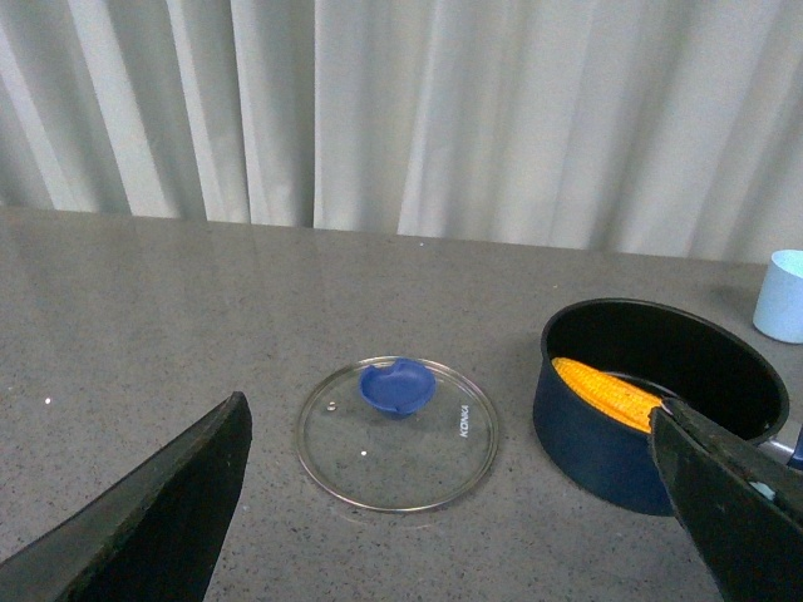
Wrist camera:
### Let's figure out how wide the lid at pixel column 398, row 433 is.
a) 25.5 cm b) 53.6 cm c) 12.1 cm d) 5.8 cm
c)

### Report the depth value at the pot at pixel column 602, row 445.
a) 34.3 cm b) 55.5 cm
a)

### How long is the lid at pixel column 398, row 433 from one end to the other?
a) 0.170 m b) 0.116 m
a)

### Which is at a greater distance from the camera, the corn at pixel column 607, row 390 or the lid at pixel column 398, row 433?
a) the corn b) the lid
b)

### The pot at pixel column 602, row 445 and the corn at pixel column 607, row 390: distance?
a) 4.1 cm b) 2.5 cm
a)

